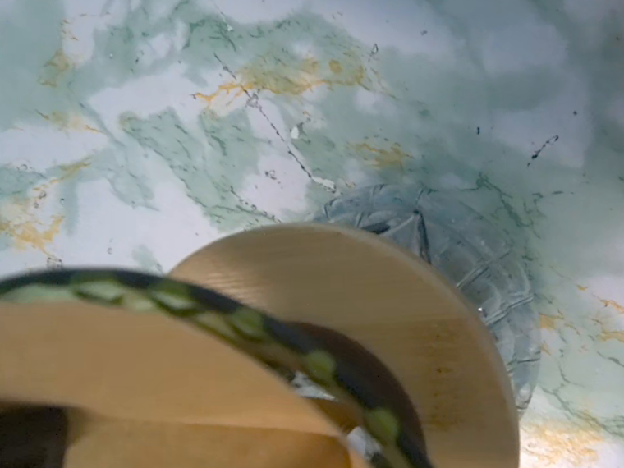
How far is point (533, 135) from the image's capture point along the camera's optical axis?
19.9 centimetres

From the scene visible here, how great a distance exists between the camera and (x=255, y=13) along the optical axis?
9.54 inches

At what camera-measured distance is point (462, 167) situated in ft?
0.693

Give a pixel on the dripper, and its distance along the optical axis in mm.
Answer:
[379,294], 117 mm

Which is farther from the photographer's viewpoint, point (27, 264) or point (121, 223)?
point (27, 264)

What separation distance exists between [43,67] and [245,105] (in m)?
0.099

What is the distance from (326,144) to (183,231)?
3.04 inches

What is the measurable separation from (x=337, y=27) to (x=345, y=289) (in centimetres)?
13.9

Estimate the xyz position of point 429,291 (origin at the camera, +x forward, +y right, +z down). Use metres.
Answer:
(0.112, 0.025, 0.011)

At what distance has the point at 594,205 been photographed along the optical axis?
0.191 m

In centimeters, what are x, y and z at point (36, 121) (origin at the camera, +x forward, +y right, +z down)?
(29.2, -11.8, -4.5)

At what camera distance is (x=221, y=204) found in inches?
10.11

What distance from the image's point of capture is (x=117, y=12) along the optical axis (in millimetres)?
269

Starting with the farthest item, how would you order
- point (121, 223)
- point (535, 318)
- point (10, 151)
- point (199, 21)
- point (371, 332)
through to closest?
point (10, 151) → point (121, 223) → point (199, 21) → point (535, 318) → point (371, 332)

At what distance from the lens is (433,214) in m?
0.216

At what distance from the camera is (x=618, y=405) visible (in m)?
0.191

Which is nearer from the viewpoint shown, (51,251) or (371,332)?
(371,332)

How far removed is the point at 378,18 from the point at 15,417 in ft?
0.596
